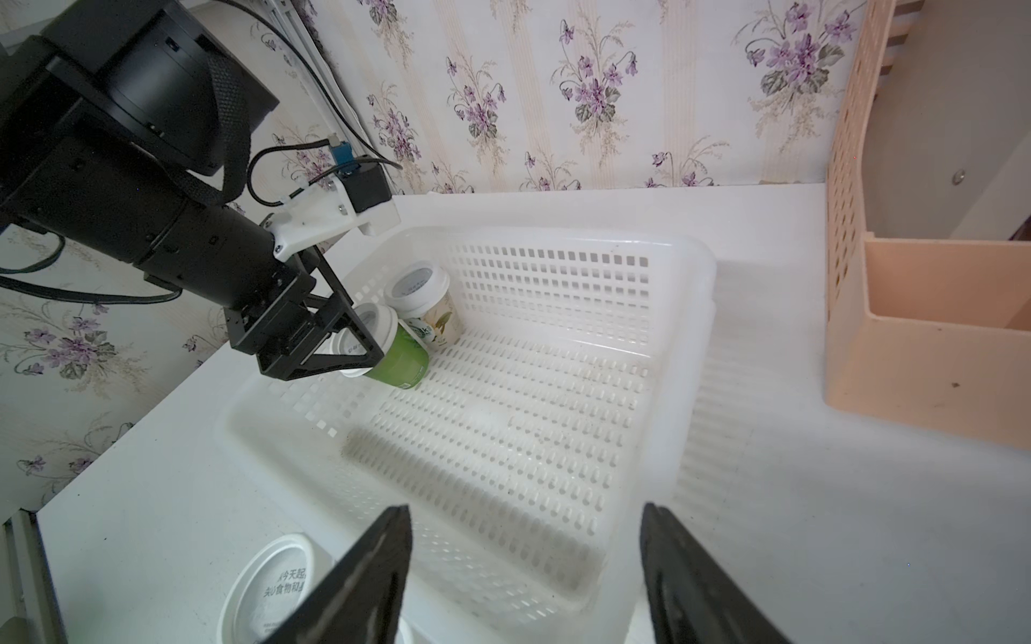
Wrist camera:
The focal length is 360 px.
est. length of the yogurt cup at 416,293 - 3.7 inches
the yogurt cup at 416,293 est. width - 2.3 inches
